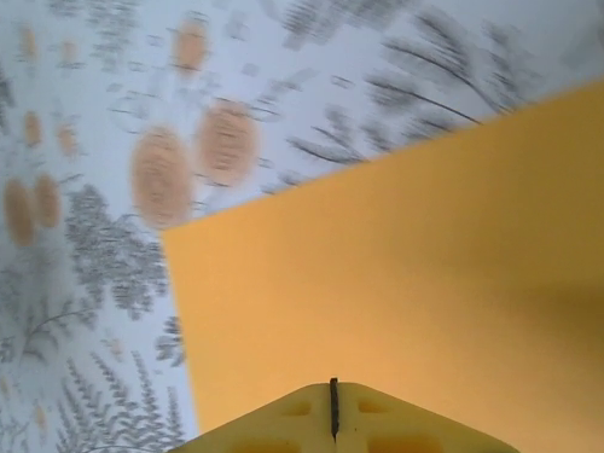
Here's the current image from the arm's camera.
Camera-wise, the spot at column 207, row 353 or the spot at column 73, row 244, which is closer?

spot at column 207, row 353

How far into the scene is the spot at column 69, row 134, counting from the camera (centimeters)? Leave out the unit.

23.4

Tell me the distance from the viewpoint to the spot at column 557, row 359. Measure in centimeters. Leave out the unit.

10.2

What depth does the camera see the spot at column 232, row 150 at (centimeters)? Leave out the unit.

16.2

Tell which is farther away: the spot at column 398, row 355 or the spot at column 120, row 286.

spot at column 120, row 286

